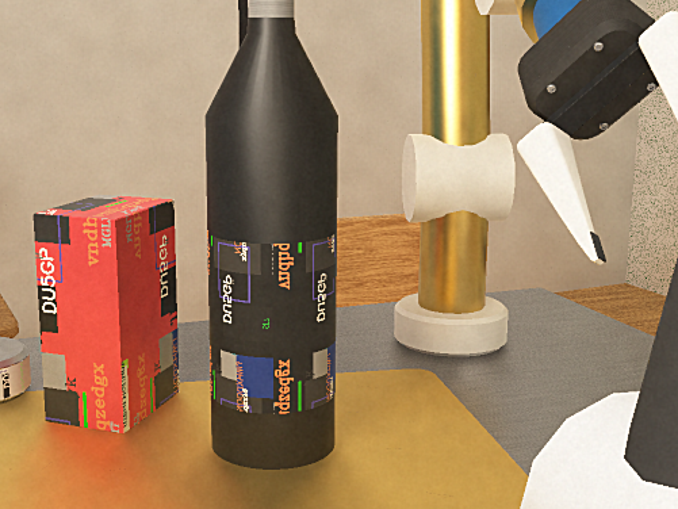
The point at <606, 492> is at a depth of 34.8 cm.
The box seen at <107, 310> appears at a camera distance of 69.1 cm.
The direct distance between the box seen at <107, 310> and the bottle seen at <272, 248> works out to 14.7 cm.
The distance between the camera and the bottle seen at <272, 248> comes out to 62.3 cm.
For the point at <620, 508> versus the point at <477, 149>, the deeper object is the point at <477, 149>.
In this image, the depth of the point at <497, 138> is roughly 88.7 cm.
